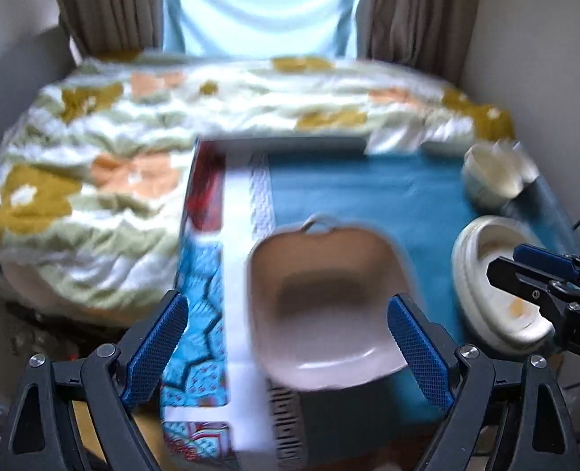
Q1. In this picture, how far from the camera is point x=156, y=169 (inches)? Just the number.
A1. 27.4

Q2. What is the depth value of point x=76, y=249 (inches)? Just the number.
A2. 17.8

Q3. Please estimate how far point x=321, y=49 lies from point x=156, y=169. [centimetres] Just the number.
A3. 121.3

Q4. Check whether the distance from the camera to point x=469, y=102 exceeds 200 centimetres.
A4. No

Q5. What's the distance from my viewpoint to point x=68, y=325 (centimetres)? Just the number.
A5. 77.6

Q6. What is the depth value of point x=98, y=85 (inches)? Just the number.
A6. 32.8

